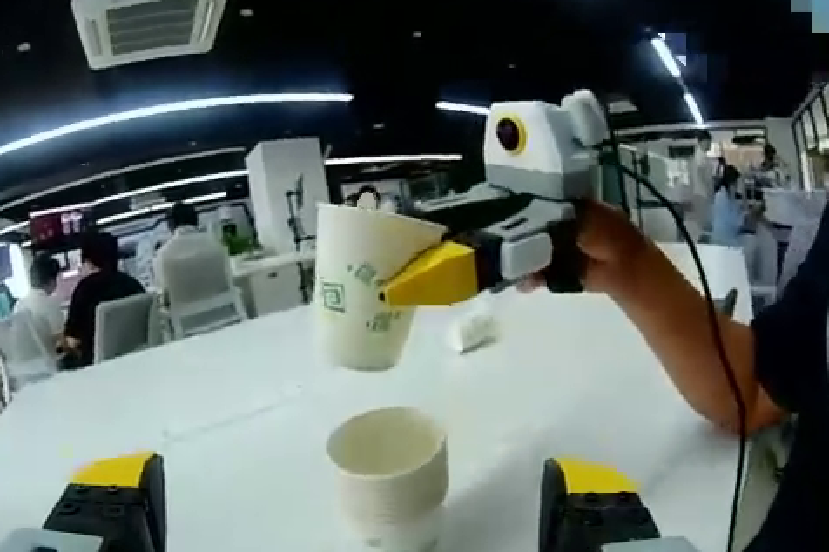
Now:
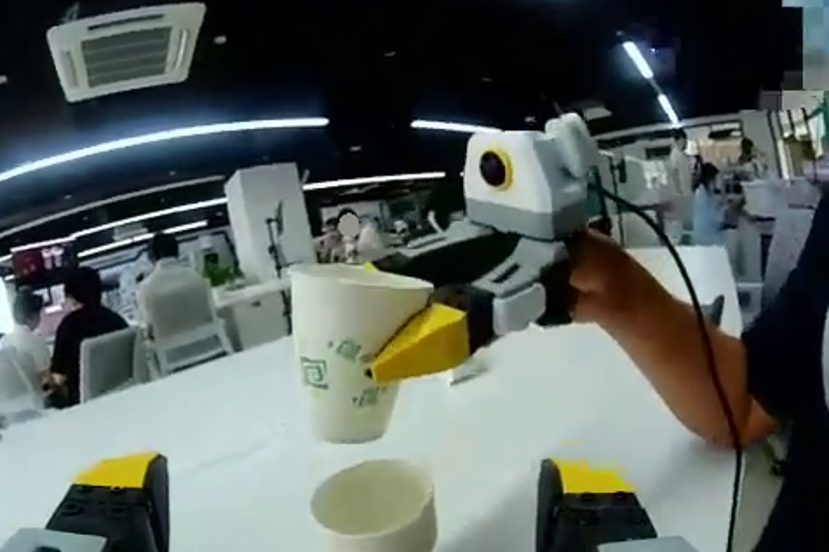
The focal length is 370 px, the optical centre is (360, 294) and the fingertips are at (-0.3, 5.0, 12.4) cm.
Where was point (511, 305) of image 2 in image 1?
[518, 249]
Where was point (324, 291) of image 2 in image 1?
[344, 218]
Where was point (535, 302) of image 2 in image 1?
[542, 250]
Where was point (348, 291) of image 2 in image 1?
[366, 219]
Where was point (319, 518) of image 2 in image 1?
[334, 457]
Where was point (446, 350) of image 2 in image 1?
[456, 283]
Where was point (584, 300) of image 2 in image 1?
[594, 267]
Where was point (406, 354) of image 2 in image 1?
[418, 280]
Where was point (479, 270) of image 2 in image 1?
[491, 220]
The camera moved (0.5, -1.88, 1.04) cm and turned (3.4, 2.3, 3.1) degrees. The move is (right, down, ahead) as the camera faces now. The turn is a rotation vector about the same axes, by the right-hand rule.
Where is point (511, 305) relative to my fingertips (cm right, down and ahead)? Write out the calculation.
Same point in image 1: (518, 249)
Lens distortion: too large to triangulate
Depth ≈ 17.3 cm
Right of the camera ≈ 7.5 cm
Down from the camera ≈ 0.5 cm
From the fingertips = (right, down, depth) − fingertips = (7.5, 0.5, 17.3) − (-0.3, 5.0, 12.4) = (7.8, -4.5, 4.9) cm
Would closing now pinch that exact spot? no
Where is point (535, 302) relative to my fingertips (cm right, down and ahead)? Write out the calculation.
Same point in image 1: (542, 250)
Lens distortion: too large to triangulate
Depth ≈ 18.0 cm
Right of the camera ≈ 9.3 cm
Down from the camera ≈ 0.4 cm
From the fingertips = (right, down, depth) − fingertips = (9.3, 0.4, 18.0) − (-0.3, 5.0, 12.4) = (9.6, -4.6, 5.6) cm
Would closing now pinch that exact spot? no
